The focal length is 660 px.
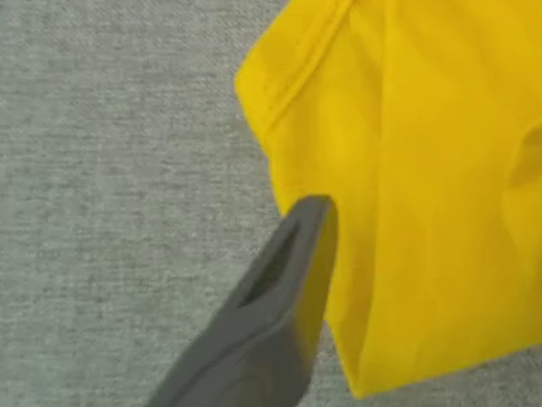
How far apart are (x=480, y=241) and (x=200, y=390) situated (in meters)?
0.06

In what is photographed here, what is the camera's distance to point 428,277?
11.3 centimetres

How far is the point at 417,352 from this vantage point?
115 mm

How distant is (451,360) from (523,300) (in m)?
0.02

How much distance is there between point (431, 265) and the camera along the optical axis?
113 millimetres

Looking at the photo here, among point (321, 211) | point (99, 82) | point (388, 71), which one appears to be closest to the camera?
point (321, 211)

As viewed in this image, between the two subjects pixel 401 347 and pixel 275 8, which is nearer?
pixel 401 347

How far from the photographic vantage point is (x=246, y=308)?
8.4 cm

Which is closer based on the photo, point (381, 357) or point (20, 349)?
point (381, 357)

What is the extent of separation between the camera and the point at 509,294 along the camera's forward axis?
0.365 feet

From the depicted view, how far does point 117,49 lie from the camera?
146 millimetres

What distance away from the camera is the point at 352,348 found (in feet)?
0.40

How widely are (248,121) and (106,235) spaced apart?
3.3 cm

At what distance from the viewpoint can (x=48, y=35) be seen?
0.492 feet

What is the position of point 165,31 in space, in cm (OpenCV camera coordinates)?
(-2.1, -3.5, 14.4)

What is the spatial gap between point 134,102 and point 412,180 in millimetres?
59

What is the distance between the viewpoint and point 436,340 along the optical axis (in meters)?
0.11

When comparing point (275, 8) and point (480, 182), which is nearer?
point (480, 182)

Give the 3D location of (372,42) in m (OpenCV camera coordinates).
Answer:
(0.019, -0.032, 0.131)

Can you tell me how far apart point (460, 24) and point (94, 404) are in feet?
0.31

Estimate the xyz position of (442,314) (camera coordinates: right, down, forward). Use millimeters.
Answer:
(28, 20, 113)

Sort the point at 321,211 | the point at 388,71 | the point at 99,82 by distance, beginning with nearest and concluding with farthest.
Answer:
the point at 321,211, the point at 388,71, the point at 99,82

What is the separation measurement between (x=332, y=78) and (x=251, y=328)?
6.5 centimetres
